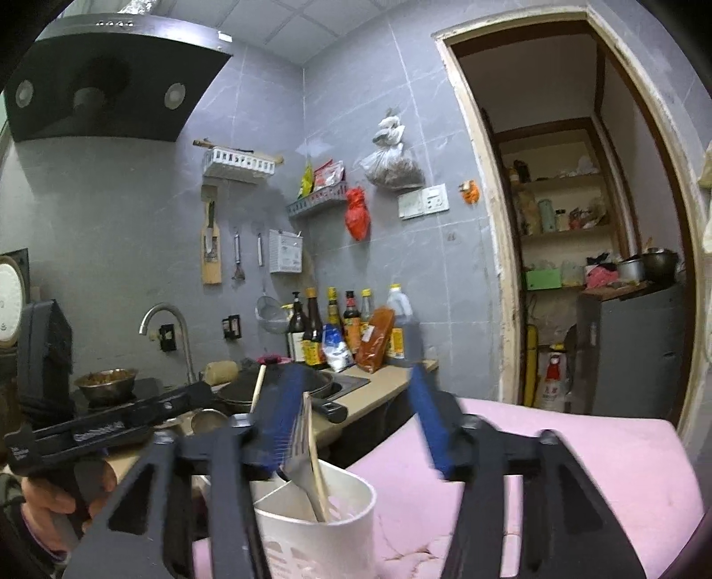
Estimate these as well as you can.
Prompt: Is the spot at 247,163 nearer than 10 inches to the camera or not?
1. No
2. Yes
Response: 1.

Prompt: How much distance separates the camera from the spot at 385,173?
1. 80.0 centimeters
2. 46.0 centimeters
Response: 1.

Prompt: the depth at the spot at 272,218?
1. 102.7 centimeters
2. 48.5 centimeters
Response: 1.

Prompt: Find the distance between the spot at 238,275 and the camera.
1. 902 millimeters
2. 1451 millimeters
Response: 1.

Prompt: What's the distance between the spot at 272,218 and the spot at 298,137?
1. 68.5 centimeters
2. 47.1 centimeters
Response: 2.

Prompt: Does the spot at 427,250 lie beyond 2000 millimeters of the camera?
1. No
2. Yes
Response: 1.

